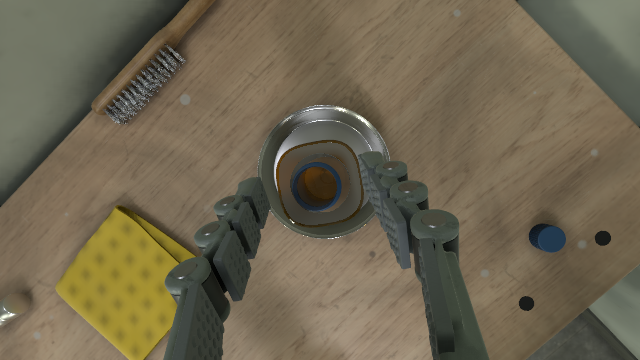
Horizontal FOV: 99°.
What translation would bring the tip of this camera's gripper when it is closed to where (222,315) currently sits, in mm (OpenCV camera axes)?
(-32, 41, -49)

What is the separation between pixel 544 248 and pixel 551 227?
0.026 m

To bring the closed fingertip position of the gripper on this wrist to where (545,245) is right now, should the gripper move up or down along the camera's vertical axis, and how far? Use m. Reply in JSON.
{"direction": "down", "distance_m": 0.068}

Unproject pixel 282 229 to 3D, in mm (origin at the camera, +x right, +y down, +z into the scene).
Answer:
(-48, 64, 353)

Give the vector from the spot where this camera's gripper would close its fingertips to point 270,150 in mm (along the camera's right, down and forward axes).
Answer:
(-54, -43, 172)

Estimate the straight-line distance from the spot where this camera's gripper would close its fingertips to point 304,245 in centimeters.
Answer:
21.7

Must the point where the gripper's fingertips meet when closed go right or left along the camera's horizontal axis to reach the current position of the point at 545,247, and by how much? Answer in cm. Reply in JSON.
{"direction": "right", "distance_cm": 26.8}

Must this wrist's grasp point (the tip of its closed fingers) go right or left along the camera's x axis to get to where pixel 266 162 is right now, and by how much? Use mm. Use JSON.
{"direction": "left", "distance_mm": 59}

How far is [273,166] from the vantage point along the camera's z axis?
1.110 feet

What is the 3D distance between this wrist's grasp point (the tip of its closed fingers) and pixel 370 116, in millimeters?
222

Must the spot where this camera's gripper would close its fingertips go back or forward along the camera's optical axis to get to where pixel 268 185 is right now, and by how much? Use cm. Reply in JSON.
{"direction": "forward", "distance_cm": 17.5}

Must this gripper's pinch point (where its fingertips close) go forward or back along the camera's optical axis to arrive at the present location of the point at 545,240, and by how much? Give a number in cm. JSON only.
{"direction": "forward", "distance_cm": 17.1}

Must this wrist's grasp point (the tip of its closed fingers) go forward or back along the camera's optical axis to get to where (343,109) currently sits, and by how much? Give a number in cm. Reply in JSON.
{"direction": "forward", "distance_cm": 15.4}

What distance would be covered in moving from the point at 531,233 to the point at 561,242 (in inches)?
1.16

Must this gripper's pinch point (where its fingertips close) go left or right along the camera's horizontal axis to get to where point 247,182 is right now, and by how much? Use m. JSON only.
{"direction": "left", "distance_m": 0.037}

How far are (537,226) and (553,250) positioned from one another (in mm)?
30

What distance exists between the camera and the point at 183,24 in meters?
0.328

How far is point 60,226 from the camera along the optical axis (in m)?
0.370

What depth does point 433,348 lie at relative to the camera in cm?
6.4

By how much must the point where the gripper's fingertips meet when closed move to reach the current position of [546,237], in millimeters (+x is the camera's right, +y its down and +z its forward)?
(269, 59, 171)
